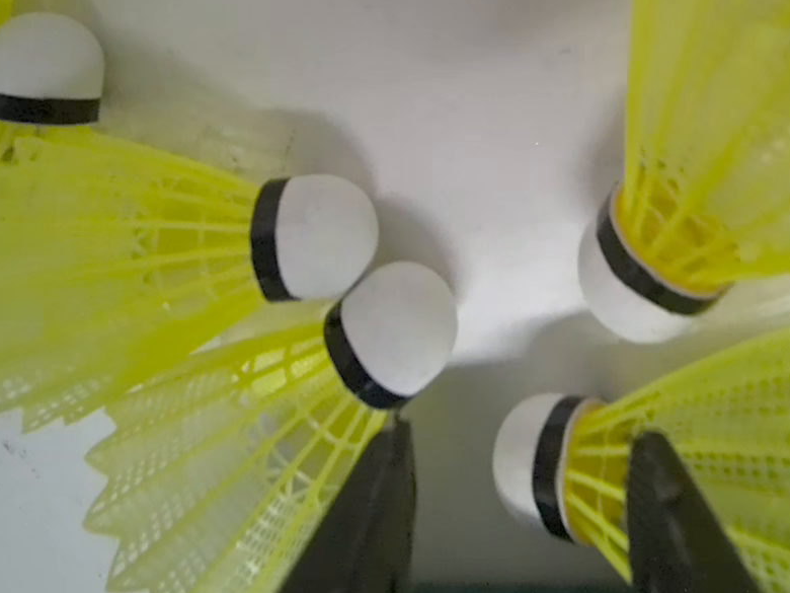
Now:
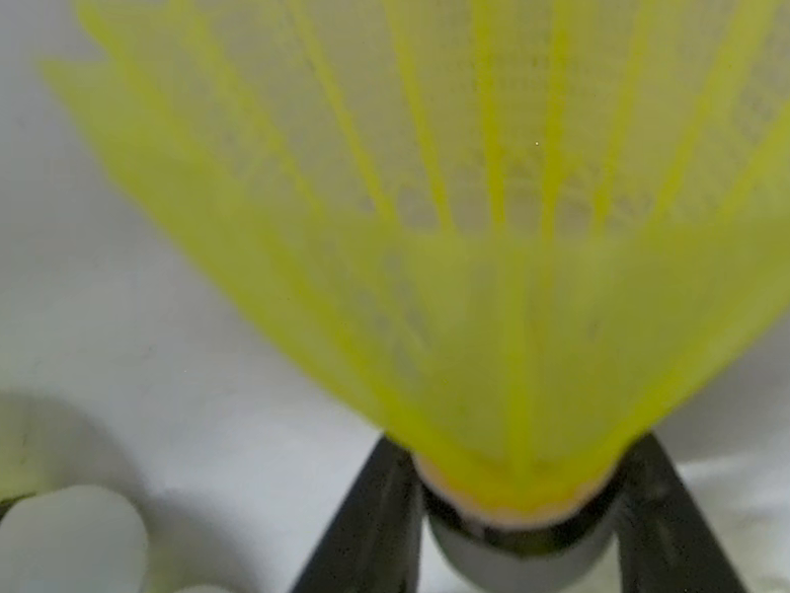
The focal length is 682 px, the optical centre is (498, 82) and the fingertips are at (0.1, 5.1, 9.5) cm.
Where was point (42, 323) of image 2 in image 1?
[318, 53]
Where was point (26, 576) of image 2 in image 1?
[313, 209]
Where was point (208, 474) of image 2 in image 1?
[421, 183]
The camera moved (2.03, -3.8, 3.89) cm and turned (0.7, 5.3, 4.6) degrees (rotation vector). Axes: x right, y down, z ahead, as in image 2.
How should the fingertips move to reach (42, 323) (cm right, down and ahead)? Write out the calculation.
Match in image 1: (318, 53)
Lens distortion: small
Without the rotation = (318, 53) rotated by (-0.7, -5.3, -4.6) degrees = (247, 78)
Shift in y = 78 - 323 = -245 px
Pixels from centre = 78 - 82 = -4 px
Depth = (focal length * move down - pixels from centre * move ahead) / shift = (682 * (-3.8) - (-4) * 3.89) / (-245) = (-2591.6 - (-15.56)) / (-245) = -2576.04 / (-245) = 10.5 cm
Right of the camera ≈ -7.0 cm
Down from the camera ≈ 3.5 cm
From the fingertips = (right, down, depth) - fingertips = (-7.0, 3.5, 10.5) - (0.1, 5.1, 9.5) = (-7.1, -1.6, 1.0) cm
Between the fingers? no
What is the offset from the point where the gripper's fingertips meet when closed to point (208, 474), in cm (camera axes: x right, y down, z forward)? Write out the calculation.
Match in image 1: (421, 183)
Lens distortion: small
Without the rotation = (421, 183) rotated by (-0.7, -5.3, -4.6) degrees = (365, 202)
Shift in y = 202 - 474 = -272 px
Pixels from centre = 202 - 82 = 120 px
Depth = (focal length * move down - pixels from centre * move ahead) / shift = (682 * (-3.8) - 120 * 3.89) / (-272) = (-2591.6 - 466.8) / (-272) = -3058.4 / (-272) = 11.2 cm
Right of the camera ≈ -4.8 cm
Down from the camera ≈ 6.0 cm
From the fingertips = (right, down, depth) - fingertips = (-4.8, 6.0, 11.2) - (0.1, 5.1, 9.5) = (-4.9, 0.9, 1.7) cm
Between the fingers? maybe
